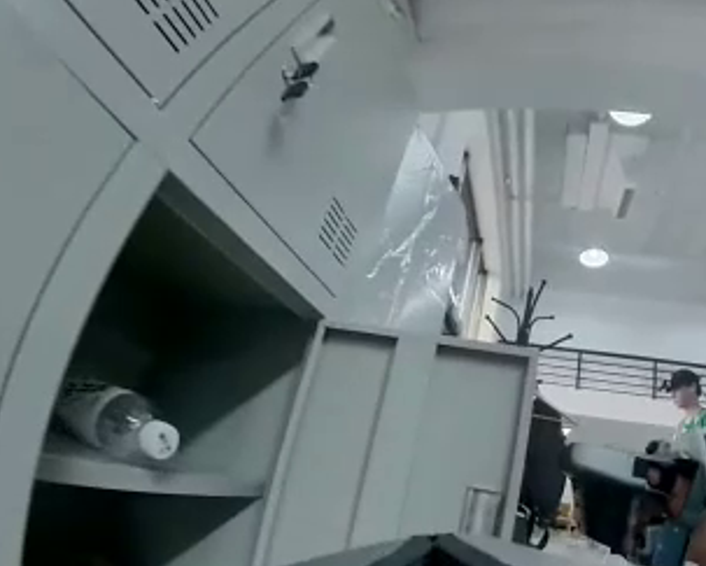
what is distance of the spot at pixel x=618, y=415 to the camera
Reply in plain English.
The camera sees the spot at pixel x=618, y=415 at a depth of 407.1 cm.

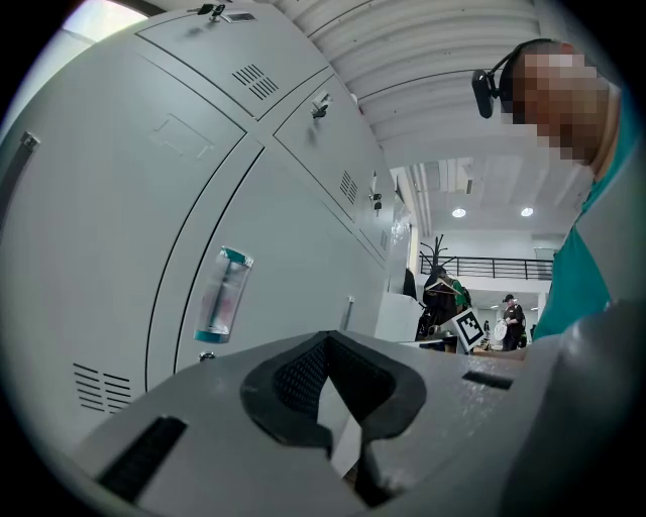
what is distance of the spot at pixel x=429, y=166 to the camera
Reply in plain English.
The camera sees the spot at pixel x=429, y=166 at a depth of 337.4 cm.

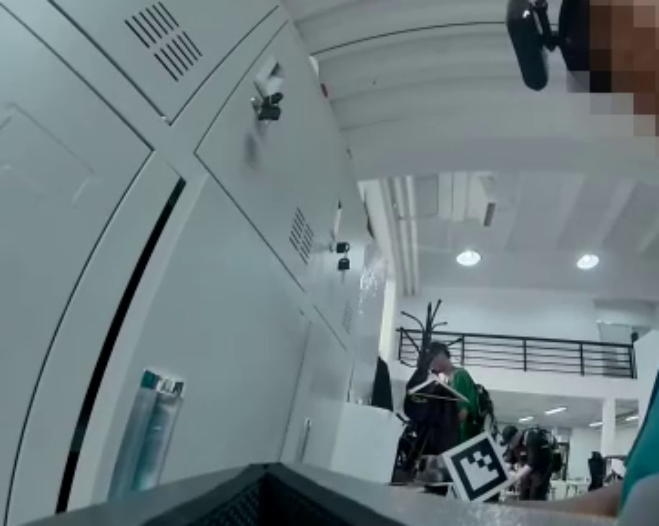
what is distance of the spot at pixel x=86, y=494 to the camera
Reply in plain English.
The camera sees the spot at pixel x=86, y=494 at a depth of 8.4 cm.

